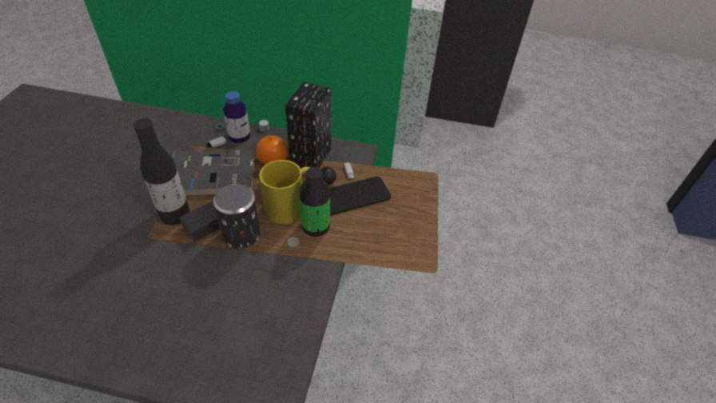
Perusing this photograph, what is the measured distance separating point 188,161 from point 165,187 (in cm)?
18.3

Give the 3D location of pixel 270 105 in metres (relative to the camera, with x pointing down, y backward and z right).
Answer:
(-0.314, -1.578, -0.287)

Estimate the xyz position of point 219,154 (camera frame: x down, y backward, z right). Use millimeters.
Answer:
(-105, -1078, -311)

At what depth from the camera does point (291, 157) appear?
1.073m

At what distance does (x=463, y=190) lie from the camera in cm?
217.5

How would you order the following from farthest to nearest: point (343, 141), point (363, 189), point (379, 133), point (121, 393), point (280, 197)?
point (379, 133) → point (343, 141) → point (363, 189) → point (280, 197) → point (121, 393)

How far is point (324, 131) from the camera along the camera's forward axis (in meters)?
1.056

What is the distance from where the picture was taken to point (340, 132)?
1.594 m

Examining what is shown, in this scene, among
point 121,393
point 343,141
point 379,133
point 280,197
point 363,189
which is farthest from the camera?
point 379,133

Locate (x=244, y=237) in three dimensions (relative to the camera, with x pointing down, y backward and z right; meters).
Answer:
(0.067, -0.903, -0.214)

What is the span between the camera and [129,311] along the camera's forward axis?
2.723 ft

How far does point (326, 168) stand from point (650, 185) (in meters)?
1.879

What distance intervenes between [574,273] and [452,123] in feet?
3.256

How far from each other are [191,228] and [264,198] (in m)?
0.148

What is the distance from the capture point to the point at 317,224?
0.931 metres

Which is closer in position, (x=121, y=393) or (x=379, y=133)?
(x=121, y=393)

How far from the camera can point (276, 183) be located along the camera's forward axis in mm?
995

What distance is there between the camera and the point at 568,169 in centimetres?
230.5

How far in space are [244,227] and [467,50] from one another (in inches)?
66.64

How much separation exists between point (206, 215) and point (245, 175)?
0.137m

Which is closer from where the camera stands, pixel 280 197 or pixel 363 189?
pixel 280 197

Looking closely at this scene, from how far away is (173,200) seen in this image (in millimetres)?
918

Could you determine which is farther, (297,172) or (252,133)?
(252,133)
